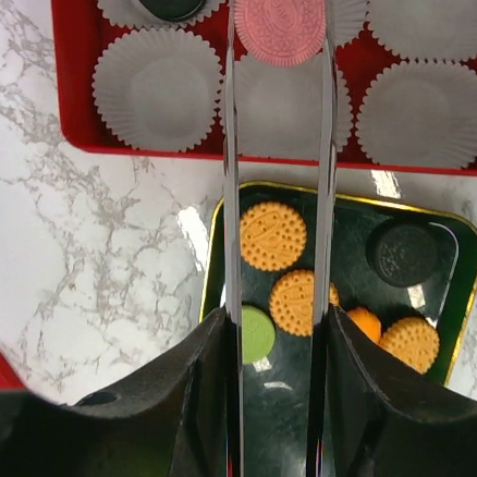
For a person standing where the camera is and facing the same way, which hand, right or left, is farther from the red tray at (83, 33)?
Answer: Right.
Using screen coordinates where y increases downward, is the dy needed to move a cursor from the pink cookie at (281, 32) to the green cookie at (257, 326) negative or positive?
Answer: Positive.
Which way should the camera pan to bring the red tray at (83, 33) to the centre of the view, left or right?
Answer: Left.
